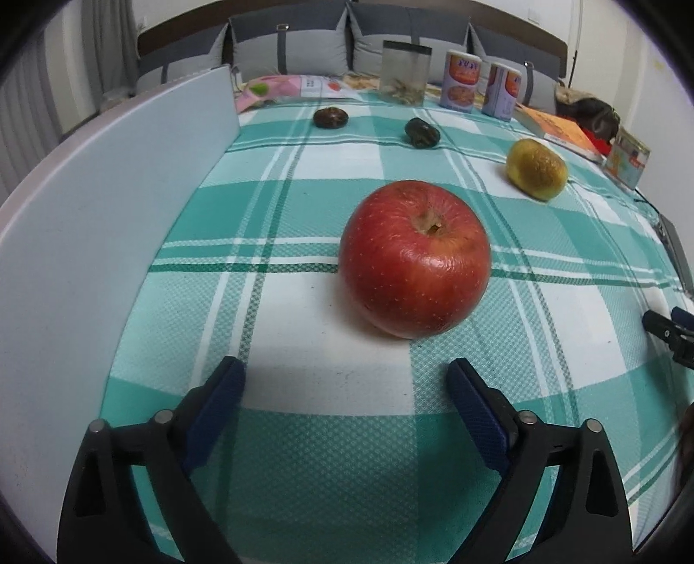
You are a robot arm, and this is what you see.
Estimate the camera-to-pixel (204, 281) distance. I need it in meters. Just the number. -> 0.145
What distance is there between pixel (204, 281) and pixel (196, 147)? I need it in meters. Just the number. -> 0.145
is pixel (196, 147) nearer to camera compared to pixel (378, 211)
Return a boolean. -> False
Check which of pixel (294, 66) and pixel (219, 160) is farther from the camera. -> pixel (294, 66)
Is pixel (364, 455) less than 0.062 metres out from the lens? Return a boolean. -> False
